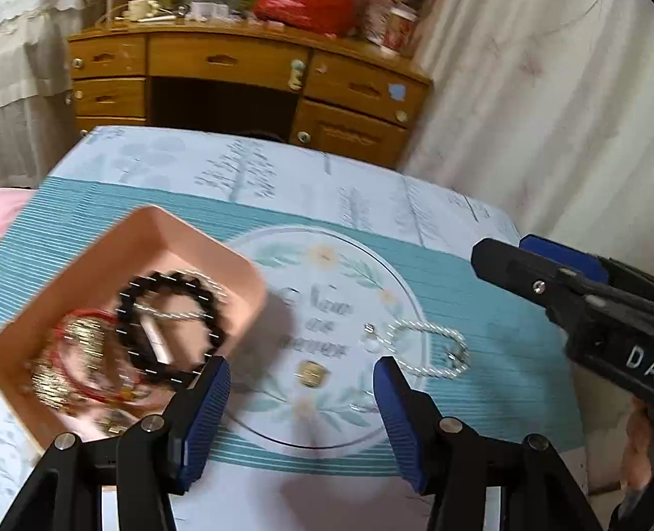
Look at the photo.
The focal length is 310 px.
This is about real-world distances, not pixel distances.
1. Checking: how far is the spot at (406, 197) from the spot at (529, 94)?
Close to 37.7 cm.
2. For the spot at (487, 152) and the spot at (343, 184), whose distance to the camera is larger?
The spot at (487, 152) is the more distant one.
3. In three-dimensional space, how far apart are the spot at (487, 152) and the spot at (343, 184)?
My estimate is 39.0 cm.
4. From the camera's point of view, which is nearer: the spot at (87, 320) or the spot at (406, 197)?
It looks like the spot at (87, 320) is nearer.
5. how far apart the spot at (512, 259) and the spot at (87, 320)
~23.8 cm
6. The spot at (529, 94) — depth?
It's roughly 43.7 cm from the lens.
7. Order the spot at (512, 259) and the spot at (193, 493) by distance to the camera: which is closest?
Pretty sure it's the spot at (512, 259).
